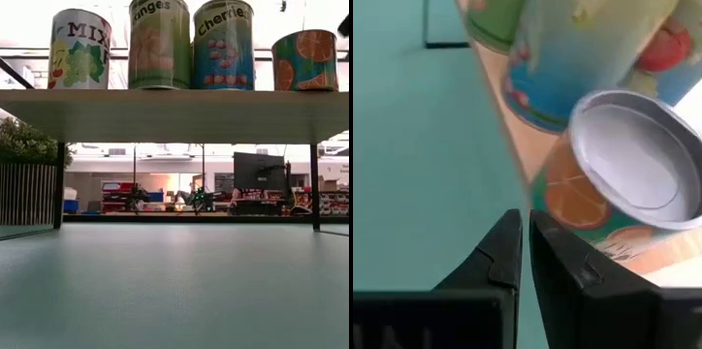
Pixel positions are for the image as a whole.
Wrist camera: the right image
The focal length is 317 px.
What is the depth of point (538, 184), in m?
0.161
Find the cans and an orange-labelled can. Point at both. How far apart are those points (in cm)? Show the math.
Cans: at (644, 170), depth ≈ 12.7 cm
Orange-labelled can: at (629, 184), depth ≈ 12.2 cm
Gap across the image ≈ 1.0 cm
Depth gap = 12.7 - 12.2 = 0.5 cm
Straight-line distance = √(gap across the image² + depth gap²) = √(1.0² + 0.5²) = 1.1 cm
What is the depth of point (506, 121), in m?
0.190
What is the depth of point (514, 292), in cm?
6.1
